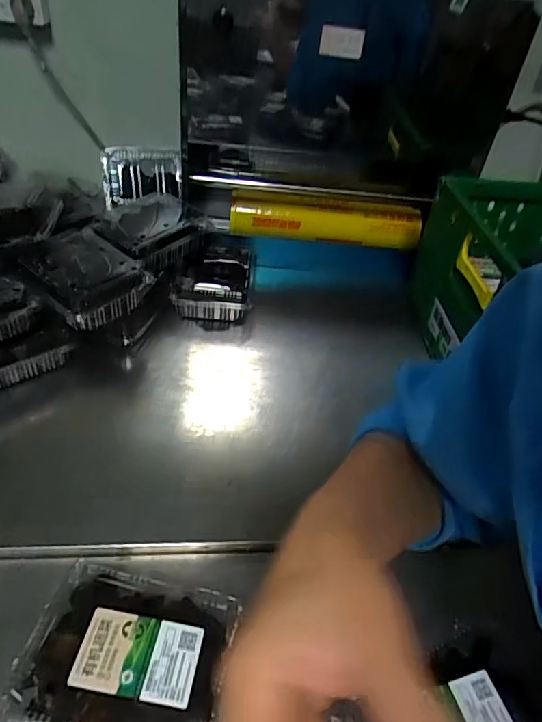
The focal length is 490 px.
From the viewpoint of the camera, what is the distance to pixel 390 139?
3.573ft

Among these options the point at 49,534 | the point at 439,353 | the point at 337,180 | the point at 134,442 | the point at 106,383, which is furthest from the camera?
the point at 337,180

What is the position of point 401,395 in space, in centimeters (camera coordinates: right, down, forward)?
(9.4, 2.5, 35.7)

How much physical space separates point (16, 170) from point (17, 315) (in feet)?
1.900

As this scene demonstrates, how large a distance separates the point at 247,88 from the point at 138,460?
1404 mm

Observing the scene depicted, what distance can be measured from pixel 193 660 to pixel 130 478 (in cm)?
25.6

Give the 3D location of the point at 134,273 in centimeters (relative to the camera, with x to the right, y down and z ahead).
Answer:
(-18.7, -12.1, 68.0)

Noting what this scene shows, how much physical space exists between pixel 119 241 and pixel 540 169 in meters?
0.968

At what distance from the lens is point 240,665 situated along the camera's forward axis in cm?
15.9

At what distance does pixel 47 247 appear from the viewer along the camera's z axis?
69.3 cm

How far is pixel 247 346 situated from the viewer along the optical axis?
2.490 feet

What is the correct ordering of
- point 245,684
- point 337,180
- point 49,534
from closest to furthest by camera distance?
point 245,684
point 49,534
point 337,180

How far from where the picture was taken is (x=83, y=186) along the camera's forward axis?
1007mm

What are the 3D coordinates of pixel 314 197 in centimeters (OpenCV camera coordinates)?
(8.4, -31.7, 96.2)

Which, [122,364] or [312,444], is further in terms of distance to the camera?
[122,364]

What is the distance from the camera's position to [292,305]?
893 mm

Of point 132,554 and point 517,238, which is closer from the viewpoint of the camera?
point 132,554

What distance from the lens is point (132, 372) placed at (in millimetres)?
717

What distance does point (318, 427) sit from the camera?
0.664 metres

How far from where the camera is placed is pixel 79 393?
65.8cm

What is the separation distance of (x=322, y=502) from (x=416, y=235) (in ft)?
2.793

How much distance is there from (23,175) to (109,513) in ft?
2.650

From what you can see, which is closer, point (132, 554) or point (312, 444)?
point (132, 554)
